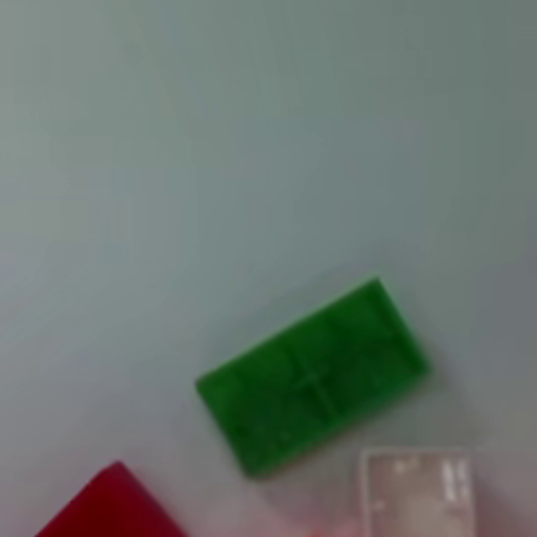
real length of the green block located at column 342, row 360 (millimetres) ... 32
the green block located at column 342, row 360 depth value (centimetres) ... 20.8
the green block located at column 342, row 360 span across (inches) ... 0.7
